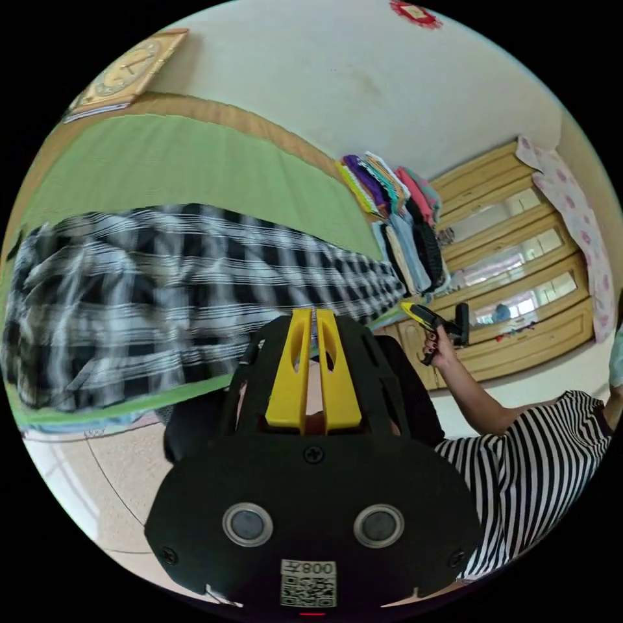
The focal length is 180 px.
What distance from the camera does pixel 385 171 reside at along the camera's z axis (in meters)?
0.837

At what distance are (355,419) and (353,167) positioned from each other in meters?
1.302

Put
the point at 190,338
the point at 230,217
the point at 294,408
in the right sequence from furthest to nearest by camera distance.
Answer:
the point at 230,217 → the point at 190,338 → the point at 294,408

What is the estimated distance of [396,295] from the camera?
0.754m

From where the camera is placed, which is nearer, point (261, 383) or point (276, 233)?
point (261, 383)

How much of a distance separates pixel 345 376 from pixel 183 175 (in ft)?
1.689

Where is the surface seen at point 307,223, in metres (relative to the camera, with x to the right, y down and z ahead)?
(-0.021, -0.289, 0.519)

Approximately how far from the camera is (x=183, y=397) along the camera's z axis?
18.5 centimetres

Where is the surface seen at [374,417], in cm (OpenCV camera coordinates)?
(2.3, 3.8, 6.2)

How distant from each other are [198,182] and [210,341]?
37.5 centimetres

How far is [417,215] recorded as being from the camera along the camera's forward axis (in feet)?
3.573

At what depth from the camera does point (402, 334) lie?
1.841 meters

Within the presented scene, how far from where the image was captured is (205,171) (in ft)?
1.044

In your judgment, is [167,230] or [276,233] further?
[276,233]

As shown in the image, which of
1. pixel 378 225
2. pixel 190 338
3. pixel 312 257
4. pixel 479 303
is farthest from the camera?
pixel 479 303

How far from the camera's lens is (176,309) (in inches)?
8.47

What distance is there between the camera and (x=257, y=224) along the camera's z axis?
36.4 centimetres

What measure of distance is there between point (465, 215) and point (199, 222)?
191.2cm

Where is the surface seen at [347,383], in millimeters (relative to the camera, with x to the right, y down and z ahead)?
(14, 28, 76)

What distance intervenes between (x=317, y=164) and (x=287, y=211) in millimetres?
573

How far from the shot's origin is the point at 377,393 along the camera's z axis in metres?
0.071

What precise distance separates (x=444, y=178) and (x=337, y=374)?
207.4cm
